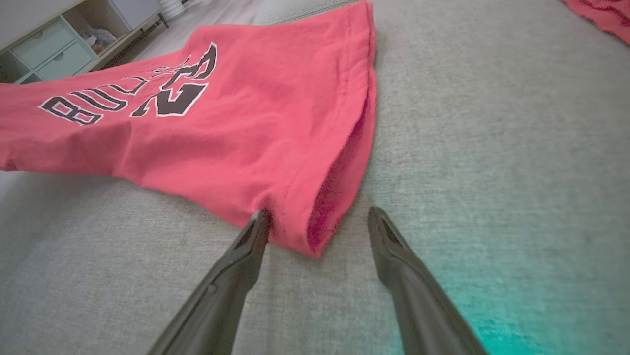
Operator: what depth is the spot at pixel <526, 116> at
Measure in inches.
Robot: In camera coordinates, the spot at pixel <526, 116> has a depth of 4.0 inches.
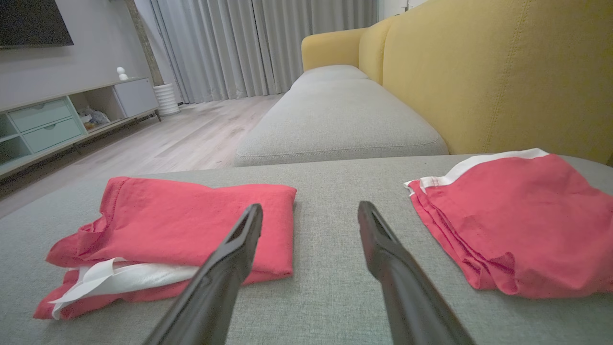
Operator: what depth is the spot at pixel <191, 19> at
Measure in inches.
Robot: In camera coordinates, the spot at pixel <191, 19> has a depth of 120.0 inches.
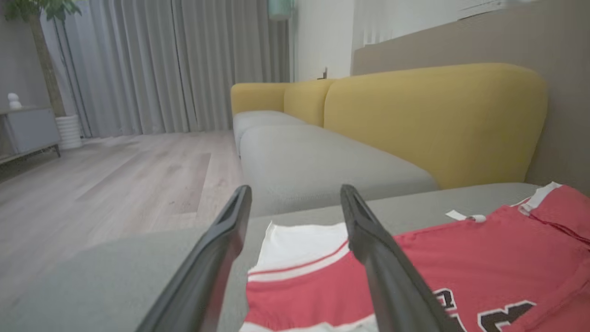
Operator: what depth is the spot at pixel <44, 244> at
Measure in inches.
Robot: In camera coordinates, the spot at pixel <44, 244> has a depth of 34.7 inches.
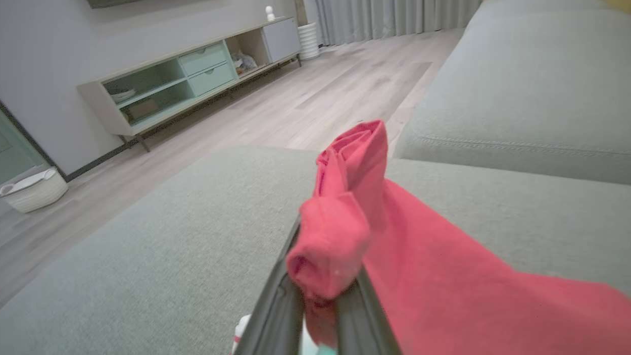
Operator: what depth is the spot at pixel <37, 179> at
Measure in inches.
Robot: In camera coordinates, the spot at pixel <37, 179> has a depth of 54.6 inches.
